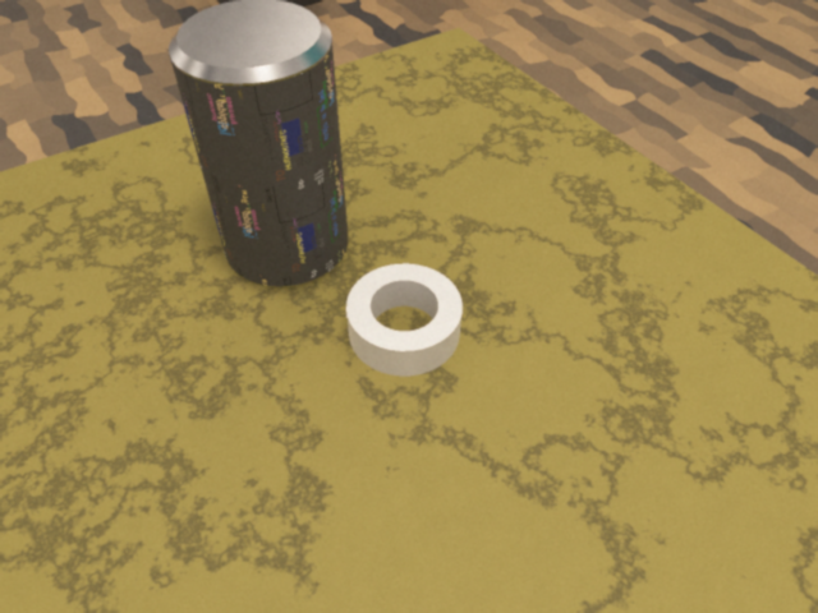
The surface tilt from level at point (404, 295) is 90 deg.
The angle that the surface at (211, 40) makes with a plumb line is 90 deg.
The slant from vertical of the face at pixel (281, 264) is 0 deg.
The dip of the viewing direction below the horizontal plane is 49 deg.
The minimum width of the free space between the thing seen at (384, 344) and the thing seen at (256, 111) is 25 millimeters.
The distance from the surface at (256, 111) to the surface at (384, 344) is 111 millimeters.
